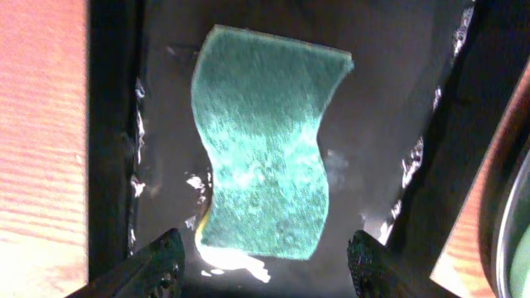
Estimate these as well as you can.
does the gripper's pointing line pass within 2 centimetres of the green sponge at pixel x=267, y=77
no
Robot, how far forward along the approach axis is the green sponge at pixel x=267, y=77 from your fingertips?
The remaining forward travel before the fingers are even with the green sponge at pixel x=267, y=77 is 5.9 centimetres.
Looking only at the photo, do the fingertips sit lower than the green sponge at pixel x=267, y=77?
Yes.
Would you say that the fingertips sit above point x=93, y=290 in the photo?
Yes.
